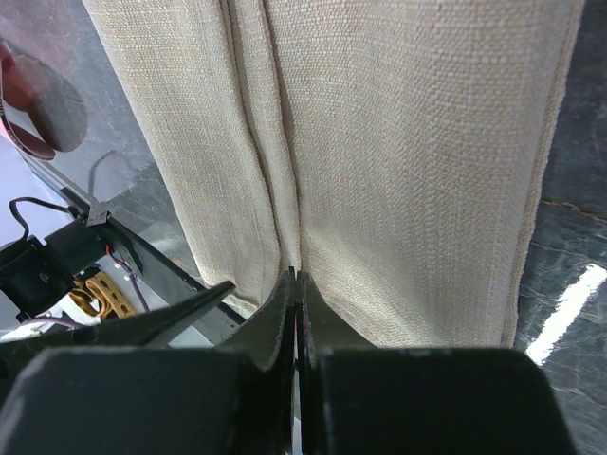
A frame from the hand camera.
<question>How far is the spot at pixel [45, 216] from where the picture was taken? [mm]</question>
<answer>734 millimeters.</answer>
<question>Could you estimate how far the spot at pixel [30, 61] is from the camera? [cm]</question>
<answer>30.4 centimeters.</answer>
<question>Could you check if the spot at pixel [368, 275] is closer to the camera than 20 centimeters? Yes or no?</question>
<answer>Yes.</answer>
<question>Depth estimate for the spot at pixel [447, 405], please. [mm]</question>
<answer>32 millimeters.</answer>
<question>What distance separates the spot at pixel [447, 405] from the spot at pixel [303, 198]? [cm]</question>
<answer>11.6 centimeters.</answer>
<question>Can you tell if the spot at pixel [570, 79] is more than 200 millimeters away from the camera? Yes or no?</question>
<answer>No.</answer>
